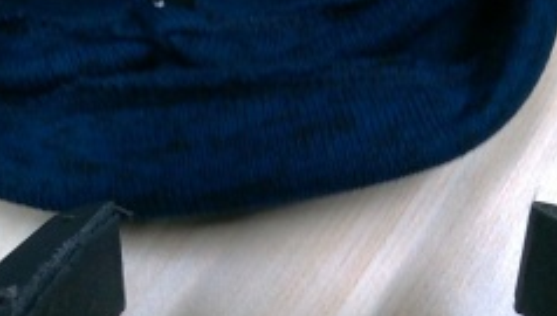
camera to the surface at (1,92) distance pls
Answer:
14.1 centimeters, roughly.
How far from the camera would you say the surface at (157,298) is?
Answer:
Its depth is about 13.2 centimeters.
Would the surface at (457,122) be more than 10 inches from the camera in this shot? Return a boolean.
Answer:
False
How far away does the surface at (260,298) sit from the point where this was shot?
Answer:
Its depth is about 13.2 centimeters.
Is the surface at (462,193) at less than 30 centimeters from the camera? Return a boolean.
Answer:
True
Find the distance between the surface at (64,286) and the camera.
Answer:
Approximately 7.3 centimeters.
